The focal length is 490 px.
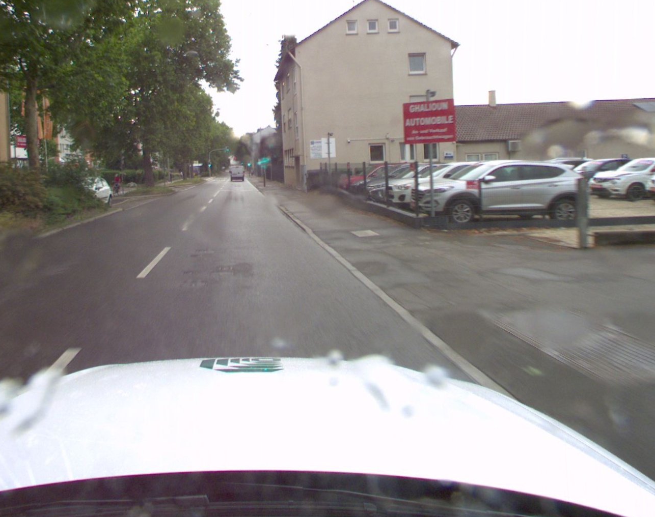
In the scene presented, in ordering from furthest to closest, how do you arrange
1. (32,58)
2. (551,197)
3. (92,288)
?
(551,197) > (32,58) > (92,288)

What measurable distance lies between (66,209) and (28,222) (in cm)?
229

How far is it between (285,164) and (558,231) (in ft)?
105

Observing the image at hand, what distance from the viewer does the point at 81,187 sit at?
53.7 feet

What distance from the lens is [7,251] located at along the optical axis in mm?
9239

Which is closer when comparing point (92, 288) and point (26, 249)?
point (92, 288)

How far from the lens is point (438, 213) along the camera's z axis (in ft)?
44.4

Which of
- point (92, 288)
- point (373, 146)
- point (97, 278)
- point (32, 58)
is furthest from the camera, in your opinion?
point (373, 146)

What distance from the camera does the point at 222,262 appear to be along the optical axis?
27.5 ft

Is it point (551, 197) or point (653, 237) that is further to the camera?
point (551, 197)

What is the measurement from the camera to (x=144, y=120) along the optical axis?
100 feet

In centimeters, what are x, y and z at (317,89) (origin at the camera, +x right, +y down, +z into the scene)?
(-71, -1108, 3208)

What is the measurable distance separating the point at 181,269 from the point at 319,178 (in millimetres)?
18861

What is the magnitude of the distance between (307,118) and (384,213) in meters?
19.4

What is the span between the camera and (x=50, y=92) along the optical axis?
51.9 ft

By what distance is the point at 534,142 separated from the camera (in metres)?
37.0

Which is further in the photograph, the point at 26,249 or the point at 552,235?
the point at 552,235

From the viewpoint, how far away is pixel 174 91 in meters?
37.5

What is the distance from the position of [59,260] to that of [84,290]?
2.56 meters

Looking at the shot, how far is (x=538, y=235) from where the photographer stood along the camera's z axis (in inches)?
472

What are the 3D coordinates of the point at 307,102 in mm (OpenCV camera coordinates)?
(-1343, -10214, 32138)

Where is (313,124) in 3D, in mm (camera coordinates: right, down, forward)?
(-1020, -8783, 32481)

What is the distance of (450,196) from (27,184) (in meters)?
11.0
